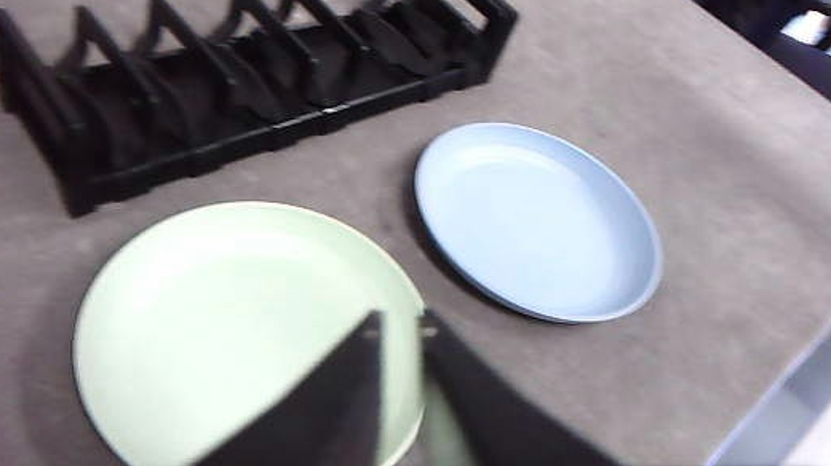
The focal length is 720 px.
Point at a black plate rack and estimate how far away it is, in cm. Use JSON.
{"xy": [144, 118], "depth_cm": 45.9}
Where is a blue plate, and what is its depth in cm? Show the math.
Position in the image: (532, 217)
Edges: (422, 154), (652, 292)
Span in the image = √((652 − 422)² + (292 − 154)²) = 268 px
Real span ≈ 20.2 cm
Depth = focal length × real span / span in the image = 720 × 20.2 / 268 = 54.3 cm
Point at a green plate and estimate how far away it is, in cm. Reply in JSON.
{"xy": [222, 302], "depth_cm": 44.9}
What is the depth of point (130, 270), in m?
0.430
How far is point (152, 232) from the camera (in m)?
0.444
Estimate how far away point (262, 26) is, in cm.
54.6
